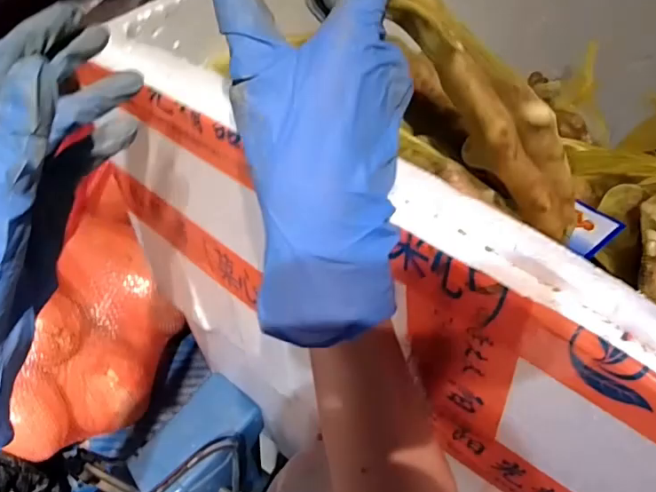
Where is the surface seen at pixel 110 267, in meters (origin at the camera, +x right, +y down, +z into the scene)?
(-0.304, 0.033, 0.725)

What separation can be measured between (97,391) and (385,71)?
2.234 feet

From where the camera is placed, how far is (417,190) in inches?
9.19

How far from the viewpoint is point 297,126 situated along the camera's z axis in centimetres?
18.1

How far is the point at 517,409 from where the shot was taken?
0.241 metres

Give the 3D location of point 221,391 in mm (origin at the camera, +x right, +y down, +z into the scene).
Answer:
(-144, 204, 730)

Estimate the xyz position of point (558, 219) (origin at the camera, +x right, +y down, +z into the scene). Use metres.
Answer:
(0.117, -0.012, 0.259)

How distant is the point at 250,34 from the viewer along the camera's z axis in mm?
185

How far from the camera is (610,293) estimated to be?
0.191 metres

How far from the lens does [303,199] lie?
0.607 ft

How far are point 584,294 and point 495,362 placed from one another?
0.181 ft

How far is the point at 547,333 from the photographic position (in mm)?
195

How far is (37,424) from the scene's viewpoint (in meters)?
0.618

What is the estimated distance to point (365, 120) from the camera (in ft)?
0.617

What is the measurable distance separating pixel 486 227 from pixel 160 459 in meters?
0.610
